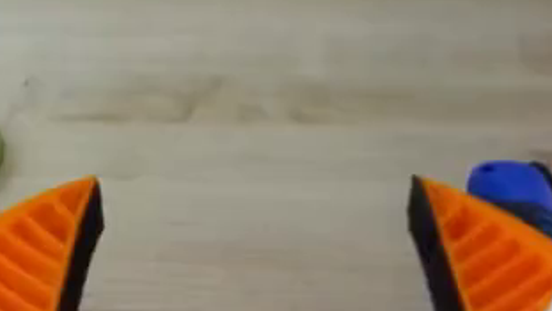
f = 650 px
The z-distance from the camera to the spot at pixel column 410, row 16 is 47.2 centimeters.
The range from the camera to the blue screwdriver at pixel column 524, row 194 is 32.3 centimeters.
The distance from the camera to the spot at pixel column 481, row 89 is 42.1 centimeters.
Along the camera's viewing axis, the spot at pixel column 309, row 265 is 34.1 centimeters out.
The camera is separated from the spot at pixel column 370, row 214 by 36.1 centimeters.
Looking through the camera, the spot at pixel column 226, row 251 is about 34.9 centimeters away.
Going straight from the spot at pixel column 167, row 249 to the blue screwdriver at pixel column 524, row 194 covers 18.6 centimeters.
